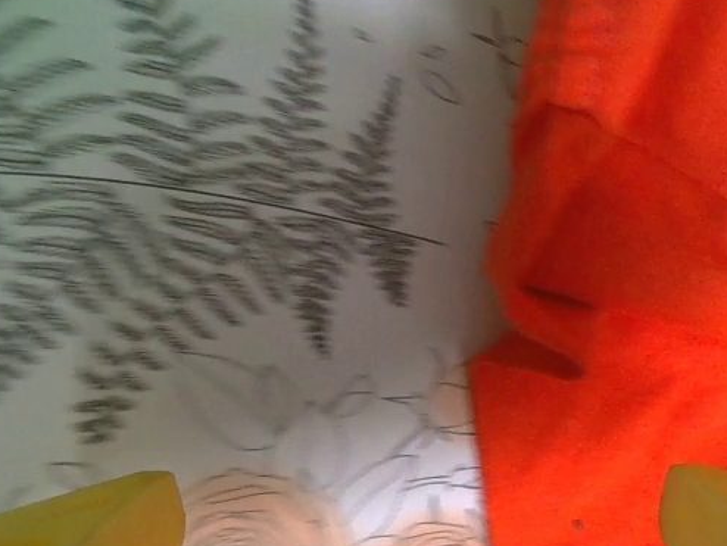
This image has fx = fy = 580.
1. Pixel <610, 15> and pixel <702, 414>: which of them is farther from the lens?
Pixel <702, 414>
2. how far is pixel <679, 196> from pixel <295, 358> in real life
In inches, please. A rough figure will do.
Roughly 3 in
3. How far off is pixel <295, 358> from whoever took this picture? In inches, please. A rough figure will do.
Roughly 5 in
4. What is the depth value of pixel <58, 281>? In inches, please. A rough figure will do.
Roughly 4 in
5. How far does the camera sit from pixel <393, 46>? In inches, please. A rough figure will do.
Roughly 5 in
